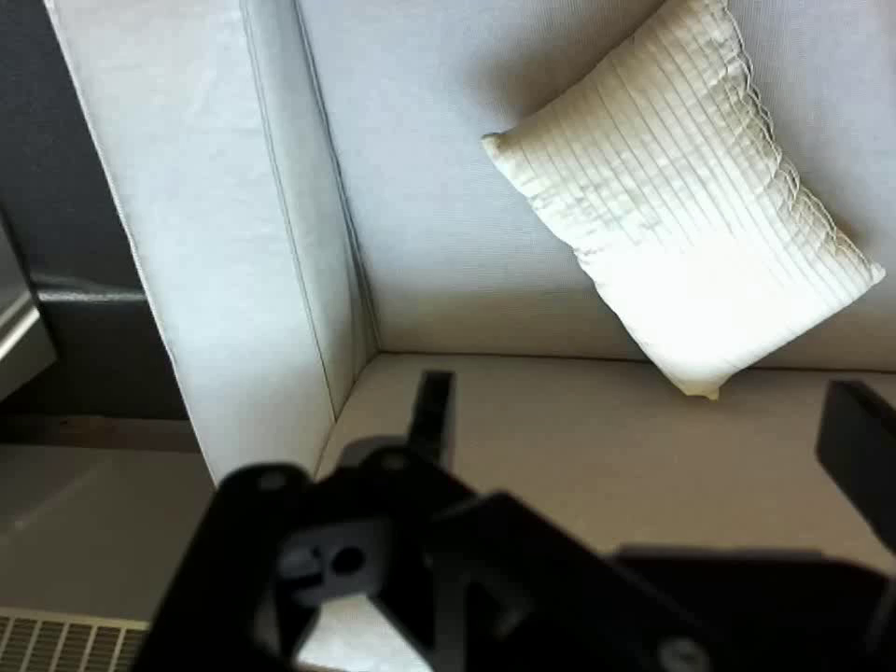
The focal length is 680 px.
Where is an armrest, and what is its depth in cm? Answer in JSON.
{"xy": [191, 76], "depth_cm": 75.3}
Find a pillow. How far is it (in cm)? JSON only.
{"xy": [656, 178], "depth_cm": 68.8}
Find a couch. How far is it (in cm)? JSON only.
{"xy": [354, 264], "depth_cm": 93.9}
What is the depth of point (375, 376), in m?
1.00
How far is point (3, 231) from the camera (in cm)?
144.9
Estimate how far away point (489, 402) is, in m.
0.90
